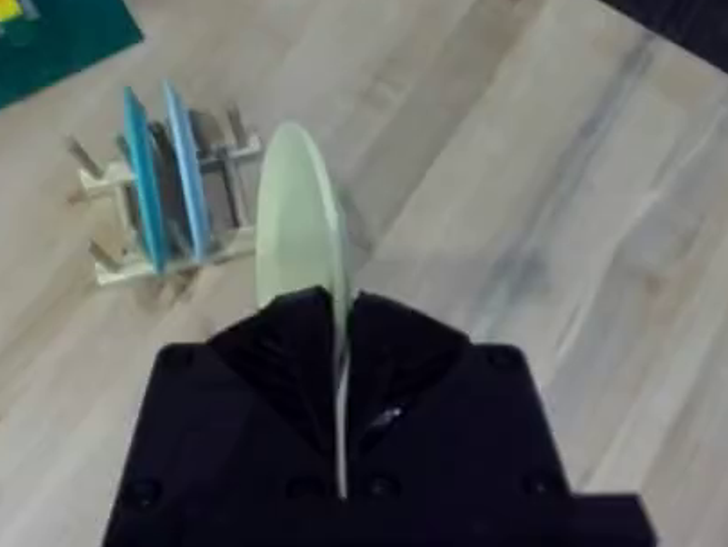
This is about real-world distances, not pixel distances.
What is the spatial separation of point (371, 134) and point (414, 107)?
0.04 metres

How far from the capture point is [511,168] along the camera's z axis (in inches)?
18.94

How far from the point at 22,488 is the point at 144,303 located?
0.14 metres

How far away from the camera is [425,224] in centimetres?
46.7

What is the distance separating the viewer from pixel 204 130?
1.554ft

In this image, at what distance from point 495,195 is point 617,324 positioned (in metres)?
0.12

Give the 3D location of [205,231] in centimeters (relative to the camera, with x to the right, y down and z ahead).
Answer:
(-8.9, -2.4, 36.4)

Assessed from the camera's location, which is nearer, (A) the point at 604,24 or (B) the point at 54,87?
(B) the point at 54,87

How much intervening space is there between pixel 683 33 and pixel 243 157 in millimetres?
1475

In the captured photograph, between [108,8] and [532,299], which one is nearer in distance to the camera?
[532,299]

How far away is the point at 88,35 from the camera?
1.587ft

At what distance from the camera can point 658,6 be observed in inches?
62.35

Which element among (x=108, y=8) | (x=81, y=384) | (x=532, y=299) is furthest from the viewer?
(x=108, y=8)

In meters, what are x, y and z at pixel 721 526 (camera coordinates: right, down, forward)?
(0.226, 0.160, 0.430)

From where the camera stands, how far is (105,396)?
42.5cm

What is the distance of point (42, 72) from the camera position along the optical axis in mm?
474

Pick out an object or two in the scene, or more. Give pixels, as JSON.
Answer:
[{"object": "cream-yellow plate", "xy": [297, 238]}, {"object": "rack", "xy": [168, 215]}]

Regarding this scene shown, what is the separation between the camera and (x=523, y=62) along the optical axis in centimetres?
50.2
